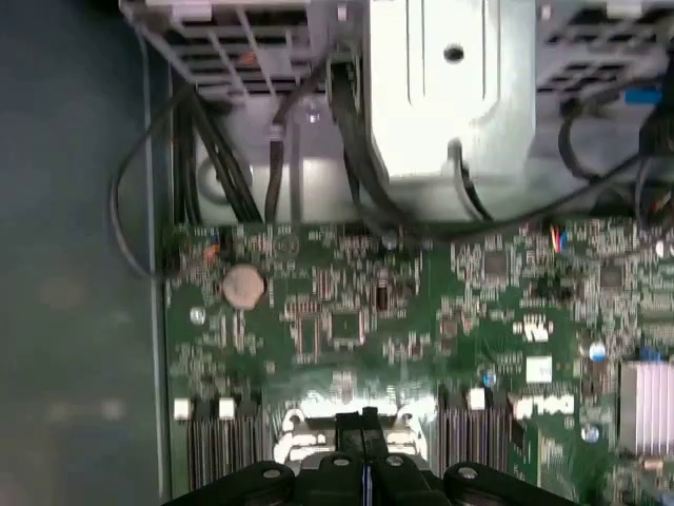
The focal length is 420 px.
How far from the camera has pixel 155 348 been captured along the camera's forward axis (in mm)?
198

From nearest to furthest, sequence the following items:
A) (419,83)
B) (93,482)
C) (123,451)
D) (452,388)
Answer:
(419,83), (93,482), (123,451), (452,388)

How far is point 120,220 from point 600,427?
247mm

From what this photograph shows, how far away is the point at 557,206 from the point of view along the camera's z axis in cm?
19.1

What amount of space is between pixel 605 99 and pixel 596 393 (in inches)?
5.86

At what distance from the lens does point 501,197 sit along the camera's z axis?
215 mm

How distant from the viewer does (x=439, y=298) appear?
206 mm

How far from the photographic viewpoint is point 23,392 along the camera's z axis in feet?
0.37

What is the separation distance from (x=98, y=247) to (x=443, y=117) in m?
0.13

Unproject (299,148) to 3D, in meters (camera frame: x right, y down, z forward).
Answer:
(-0.018, -0.056, 0.216)

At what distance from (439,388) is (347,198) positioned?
0.348 ft

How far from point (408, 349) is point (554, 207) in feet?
0.31

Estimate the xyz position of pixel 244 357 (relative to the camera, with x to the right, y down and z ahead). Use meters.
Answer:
(-0.044, 0.050, 0.206)

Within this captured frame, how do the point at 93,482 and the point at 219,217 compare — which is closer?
the point at 93,482

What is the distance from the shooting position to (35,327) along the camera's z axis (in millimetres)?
118

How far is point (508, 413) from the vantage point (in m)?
0.20

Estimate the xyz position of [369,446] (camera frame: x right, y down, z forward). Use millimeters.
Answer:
(10, 57, 125)

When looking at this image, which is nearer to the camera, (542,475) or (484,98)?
(484,98)

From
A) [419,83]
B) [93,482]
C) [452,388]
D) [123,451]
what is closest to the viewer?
[419,83]

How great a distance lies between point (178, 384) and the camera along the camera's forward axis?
20.6 centimetres

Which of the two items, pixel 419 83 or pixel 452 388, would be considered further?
pixel 452 388

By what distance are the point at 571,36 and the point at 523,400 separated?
0.491 ft

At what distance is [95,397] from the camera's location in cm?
14.8
